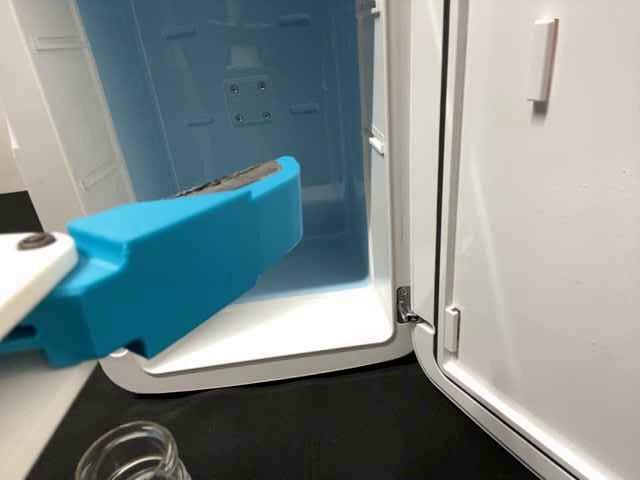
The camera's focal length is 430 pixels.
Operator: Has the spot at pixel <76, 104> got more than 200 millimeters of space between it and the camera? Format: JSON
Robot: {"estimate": true}
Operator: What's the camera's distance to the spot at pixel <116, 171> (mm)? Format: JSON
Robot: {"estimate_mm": 341}
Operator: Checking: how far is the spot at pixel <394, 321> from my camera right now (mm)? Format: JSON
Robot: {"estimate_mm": 359}
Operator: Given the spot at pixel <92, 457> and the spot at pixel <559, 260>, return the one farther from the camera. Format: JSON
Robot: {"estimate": "spot at pixel <92, 457>"}
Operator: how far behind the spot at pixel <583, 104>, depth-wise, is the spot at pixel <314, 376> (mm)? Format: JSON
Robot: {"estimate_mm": 182}
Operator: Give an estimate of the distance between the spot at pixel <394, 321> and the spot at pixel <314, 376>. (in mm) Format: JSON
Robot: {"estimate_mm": 83}
